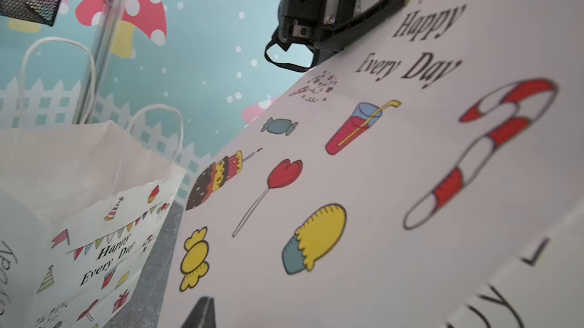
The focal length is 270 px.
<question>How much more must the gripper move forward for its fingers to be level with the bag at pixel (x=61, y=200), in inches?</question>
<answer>10.4 in</answer>
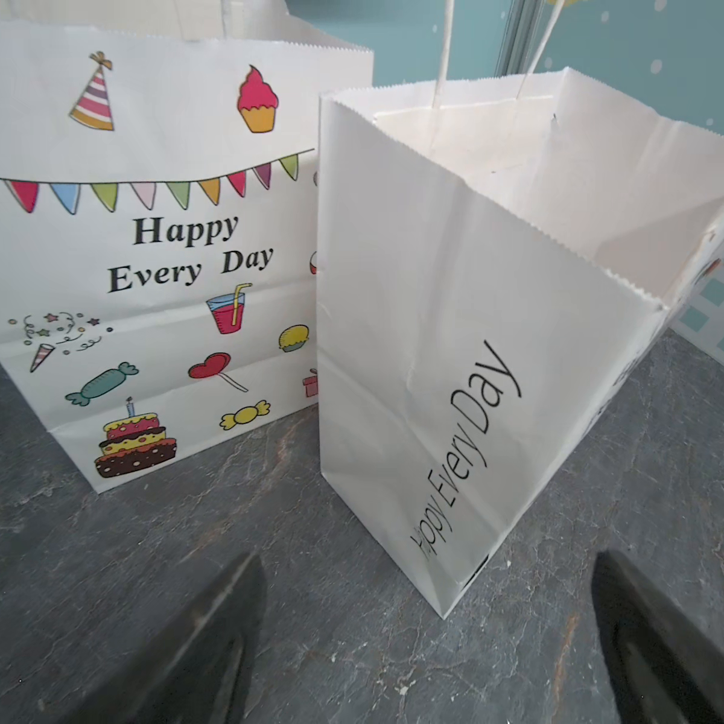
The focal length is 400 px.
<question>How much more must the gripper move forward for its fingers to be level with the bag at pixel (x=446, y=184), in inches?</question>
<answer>3.2 in</answer>
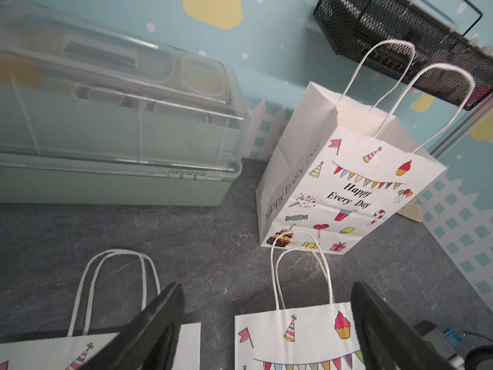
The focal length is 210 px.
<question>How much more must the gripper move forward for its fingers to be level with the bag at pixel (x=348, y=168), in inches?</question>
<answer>8.4 in</answer>
